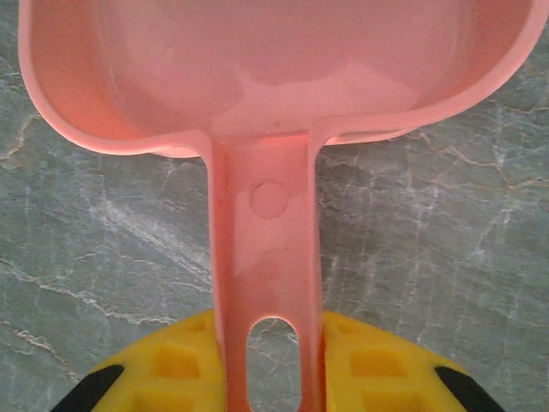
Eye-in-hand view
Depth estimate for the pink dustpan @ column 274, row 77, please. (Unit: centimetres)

11.3 cm.

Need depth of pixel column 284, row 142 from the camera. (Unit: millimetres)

88 mm.

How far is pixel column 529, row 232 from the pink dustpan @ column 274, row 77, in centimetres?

9.8 cm.

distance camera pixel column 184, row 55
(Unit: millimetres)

116 mm.

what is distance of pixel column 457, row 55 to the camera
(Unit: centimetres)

10.3 cm.

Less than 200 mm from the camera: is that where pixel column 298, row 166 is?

Yes.

